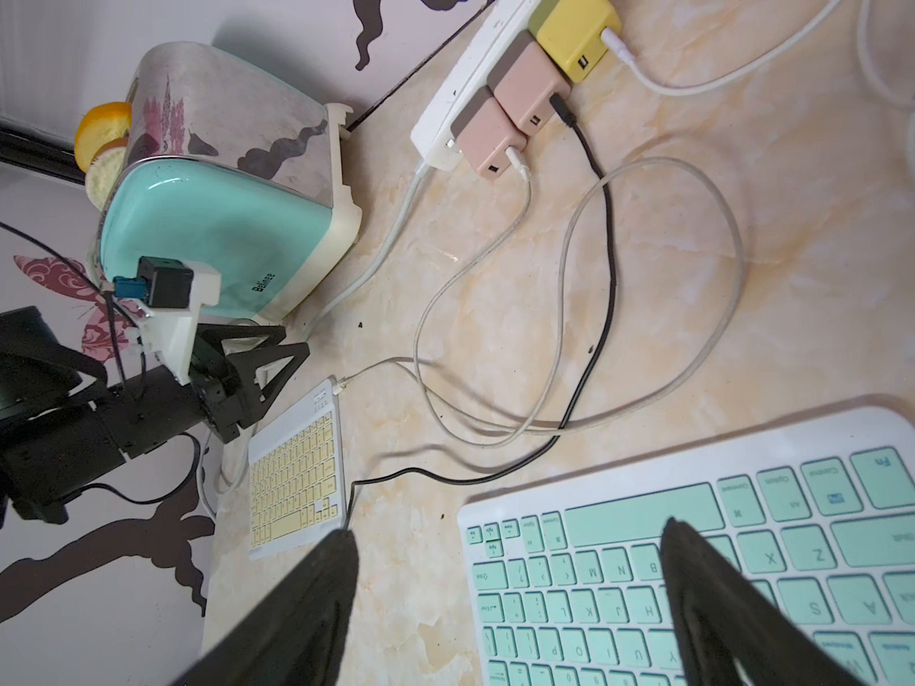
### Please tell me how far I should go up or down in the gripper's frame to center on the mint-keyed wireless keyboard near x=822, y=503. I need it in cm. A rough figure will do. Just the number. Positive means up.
-4

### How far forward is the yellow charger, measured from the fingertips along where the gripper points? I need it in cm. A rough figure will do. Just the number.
24

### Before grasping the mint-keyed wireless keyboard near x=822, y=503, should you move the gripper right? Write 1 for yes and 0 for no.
1

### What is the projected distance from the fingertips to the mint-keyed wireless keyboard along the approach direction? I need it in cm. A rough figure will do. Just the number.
5

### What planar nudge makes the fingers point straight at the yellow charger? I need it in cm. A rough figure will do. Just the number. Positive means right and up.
+4, +14

